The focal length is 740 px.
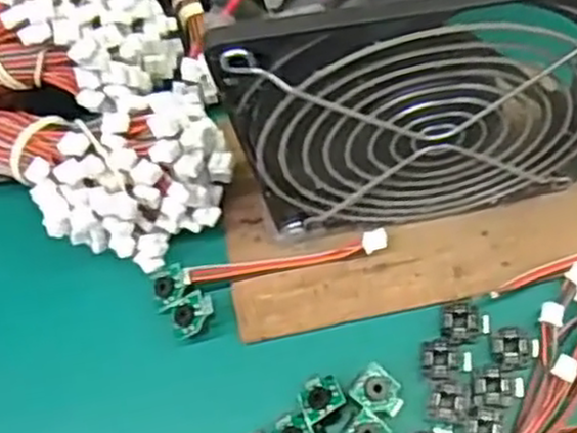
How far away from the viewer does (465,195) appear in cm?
27.2

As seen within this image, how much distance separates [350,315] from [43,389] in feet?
0.364

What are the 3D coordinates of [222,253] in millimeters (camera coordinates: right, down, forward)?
(-23, 14, 296)

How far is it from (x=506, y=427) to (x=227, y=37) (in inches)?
6.33

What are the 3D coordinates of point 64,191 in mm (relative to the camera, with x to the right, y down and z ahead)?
(-73, -9, 275)

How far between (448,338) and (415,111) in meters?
0.090

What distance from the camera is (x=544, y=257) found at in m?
0.275

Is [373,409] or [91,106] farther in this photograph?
[91,106]

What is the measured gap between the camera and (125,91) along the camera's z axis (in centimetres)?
29.3

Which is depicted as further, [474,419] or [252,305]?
[252,305]

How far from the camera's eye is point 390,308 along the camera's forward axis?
0.899 feet

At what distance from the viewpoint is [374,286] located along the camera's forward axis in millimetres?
280

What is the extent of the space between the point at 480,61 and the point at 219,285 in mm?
134

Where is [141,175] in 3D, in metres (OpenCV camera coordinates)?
(-0.049, -0.015, 0.276)

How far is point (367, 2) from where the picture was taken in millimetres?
190

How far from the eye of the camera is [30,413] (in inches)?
11.29

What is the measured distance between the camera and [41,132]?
296 millimetres

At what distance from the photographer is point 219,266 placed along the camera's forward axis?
28.9 centimetres

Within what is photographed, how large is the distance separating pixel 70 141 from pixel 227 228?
63 millimetres
